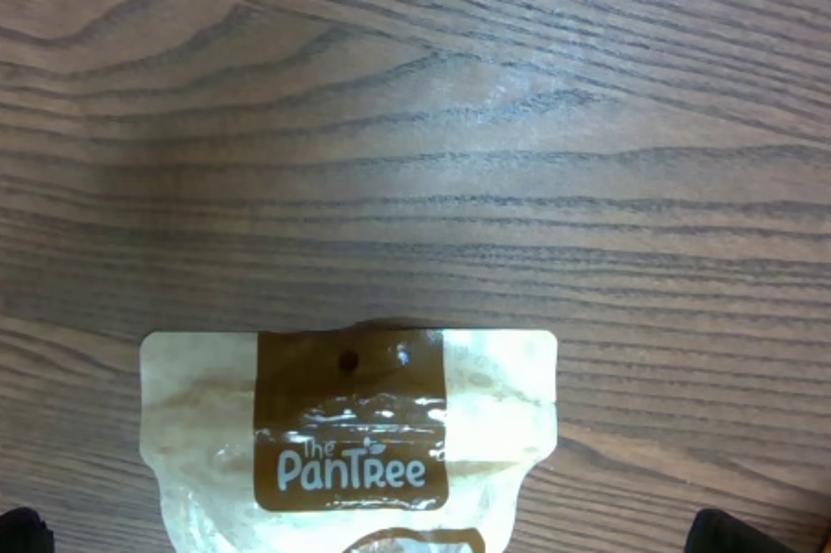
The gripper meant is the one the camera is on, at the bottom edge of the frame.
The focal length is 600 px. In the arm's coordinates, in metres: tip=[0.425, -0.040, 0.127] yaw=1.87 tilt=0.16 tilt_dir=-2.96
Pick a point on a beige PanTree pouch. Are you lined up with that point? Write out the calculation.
Beige PanTree pouch: at (344, 443)
Where the gripper would land: (348, 318)
Error right in the picture ≈ -0.001 m
Error up in the picture ≈ -0.041 m
Picture right, in the arm's axes = (cos(yaw), sin(yaw)) = (cos(1.87), sin(1.87)) = (-0.295, 0.956)
Picture up, in the arm's axes = (-sin(yaw), cos(yaw)) = (-0.956, -0.295)
Move = error right × picture right + error up × picture up = -0.001 × (-0.295, 0.956) + (-0.041) × (-0.956, -0.295) = (0.039, 0.011) m
Target = tip + move = (0.425, -0.040) + (0.039, 0.011) = (0.464, -0.029) m
Distance to move = √(0.039² + 0.011²) = 0.041 m
Lined up (within 0.02 m)? 0.041 ≥ 0.02, so no
